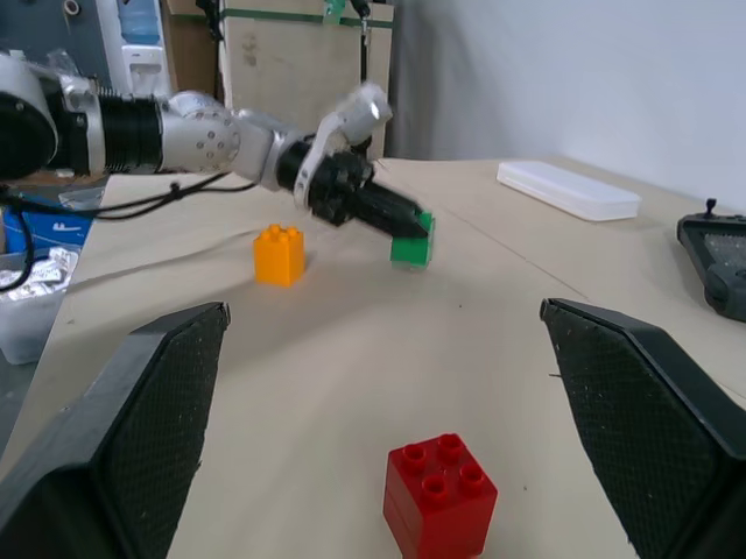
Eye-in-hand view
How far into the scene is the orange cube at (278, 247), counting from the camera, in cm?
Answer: Approximately 35.9 centimetres.
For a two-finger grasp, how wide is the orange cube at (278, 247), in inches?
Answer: Approximately 1.6 inches.
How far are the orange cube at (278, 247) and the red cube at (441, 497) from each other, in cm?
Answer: Approximately 24.3 centimetres.
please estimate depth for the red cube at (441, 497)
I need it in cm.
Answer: Approximately 15.9 centimetres.
